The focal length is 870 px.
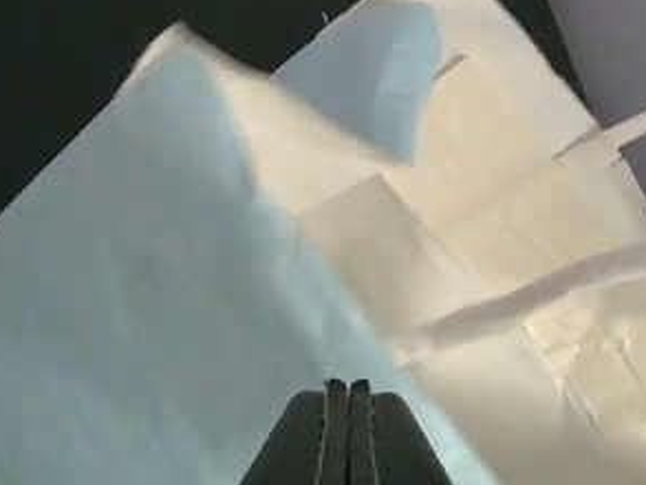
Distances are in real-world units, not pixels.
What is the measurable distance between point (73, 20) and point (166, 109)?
34.2cm

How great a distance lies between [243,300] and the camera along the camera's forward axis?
14.8cm

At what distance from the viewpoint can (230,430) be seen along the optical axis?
16.5 centimetres

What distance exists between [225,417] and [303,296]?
3.7 centimetres

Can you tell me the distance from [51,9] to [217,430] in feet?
1.127

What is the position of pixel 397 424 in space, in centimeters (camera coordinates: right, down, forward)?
(0.7, 1.7, 8.3)

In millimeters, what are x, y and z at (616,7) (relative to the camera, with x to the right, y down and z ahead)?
(283, -226, 808)

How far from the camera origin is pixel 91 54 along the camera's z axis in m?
0.454

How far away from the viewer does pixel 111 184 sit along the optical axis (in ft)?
0.514

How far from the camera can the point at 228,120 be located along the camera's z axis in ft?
0.451

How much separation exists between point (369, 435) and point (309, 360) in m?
0.064

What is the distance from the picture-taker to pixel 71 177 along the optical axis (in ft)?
0.533

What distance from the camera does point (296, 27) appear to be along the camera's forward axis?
0.565 meters

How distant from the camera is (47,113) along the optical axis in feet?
1.396

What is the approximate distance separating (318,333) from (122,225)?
44 millimetres

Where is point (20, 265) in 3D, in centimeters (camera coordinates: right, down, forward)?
(-6.3, 0.5, 18.3)

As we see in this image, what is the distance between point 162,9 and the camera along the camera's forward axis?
1.624 ft

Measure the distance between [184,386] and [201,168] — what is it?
47 mm
